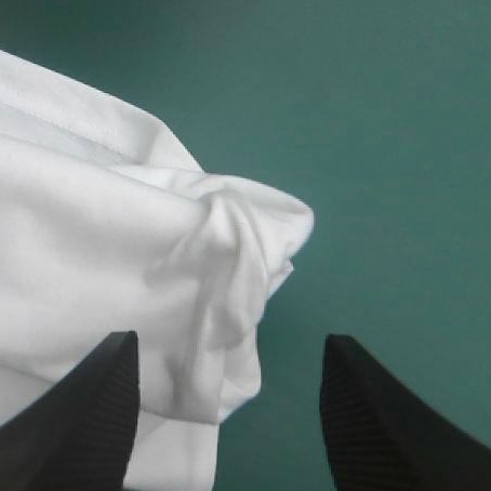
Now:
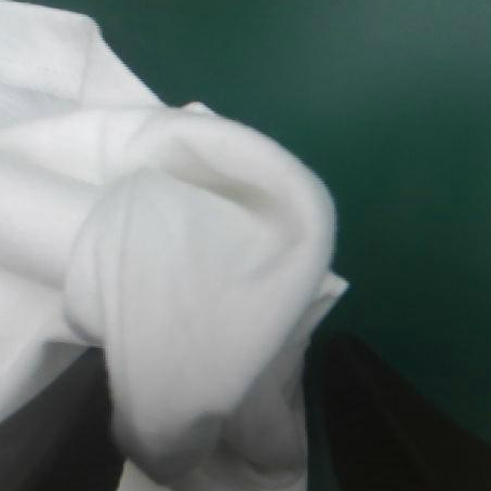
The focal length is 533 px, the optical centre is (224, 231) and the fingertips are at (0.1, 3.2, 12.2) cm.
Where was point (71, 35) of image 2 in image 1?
[132, 118]
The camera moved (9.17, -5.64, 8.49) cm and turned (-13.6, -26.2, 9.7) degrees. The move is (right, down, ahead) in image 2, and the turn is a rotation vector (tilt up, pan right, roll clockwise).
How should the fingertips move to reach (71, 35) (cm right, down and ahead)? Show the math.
Same point in image 1: (132, 118)
Lens distortion: small
With the camera's turn undone = (132, 118) rotated by (13.6, 26.2, -9.7) degrees = (352, -32)
Parallax in x = 352 - 71 = 281 px
Pixels from centre = 352 - 224 = 128 px
Depth = (focal length * move right - pixels from centre * move ahead) / parallax = (533 * 9.17 - 128 * 8.49) / 281 = (4887.61 - 1086.72) / 281 = 3800.89 / 281 = 13.5 cm
Right of the camera = (x - centre x) * depth / focal length = (71 - 224) * 13.5 / 533 = -3.9 cm
Down from the camera = (y - centre y) * depth / focal length = (35 - 231) * 13.5 / 533 = -5.0 cm
From the fingertips = (right, down, depth) - fingertips = (-3.9, -5.0, 13.5) - (0.1, 3.2, 12.2) = (-4.0, -8.2, 1.3) cm
Would closing now pinch that exact spot? no
